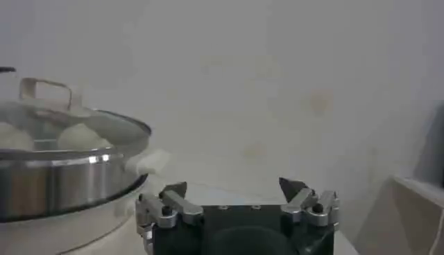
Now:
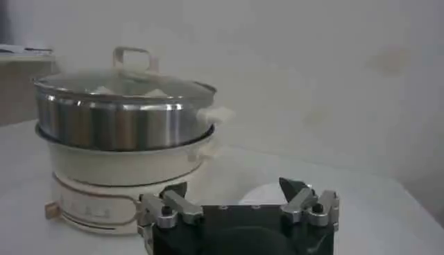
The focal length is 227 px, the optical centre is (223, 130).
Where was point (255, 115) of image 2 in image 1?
[195, 147]
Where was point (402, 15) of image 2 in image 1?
[322, 65]
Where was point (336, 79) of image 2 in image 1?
[271, 115]
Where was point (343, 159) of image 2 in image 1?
[278, 190]
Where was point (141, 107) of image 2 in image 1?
[53, 163]
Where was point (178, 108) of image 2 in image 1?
[105, 159]
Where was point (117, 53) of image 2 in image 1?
[27, 84]
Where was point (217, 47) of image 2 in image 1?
[157, 76]
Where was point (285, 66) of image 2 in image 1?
[225, 101]
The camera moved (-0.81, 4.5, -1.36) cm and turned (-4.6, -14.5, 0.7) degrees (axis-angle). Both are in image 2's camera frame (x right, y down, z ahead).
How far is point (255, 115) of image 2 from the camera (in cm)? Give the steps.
In image 1: (195, 147)
Lens distortion: small
Without the rotation = (195, 147) rotated by (4.6, 14.5, -0.7) degrees = (253, 129)
Disparity in y = 129 − 115 = 14 px
Pixels from centre = 129 − 130 = -1 px
Depth = (focal length × move down − pixels from centre × move ahead) ÷ disparity = (227 × 4.5 − (-1) × (-1.36)) ÷ 14 = (1021.5 − 1.36) ÷ 14 = 1020.14 ÷ 14 = 72.9 cm
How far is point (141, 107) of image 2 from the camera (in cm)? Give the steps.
In image 1: (53, 163)
Lens distortion: small
Without the rotation = (53, 163) rotated by (4.6, 14.5, -0.7) degrees = (131, 143)
Disparity in y = 143 − 107 = 36 px
Pixels from centre = 143 − 130 = 13 px
Depth = (focal length × move down − pixels from centre × move ahead) ÷ disparity = (227 × 4.5 − 13 × (-1.36)) ÷ 36 = (1021.5 − (-17.68)) ÷ 36 = 1039.18 ÷ 36 = 28.9 cm
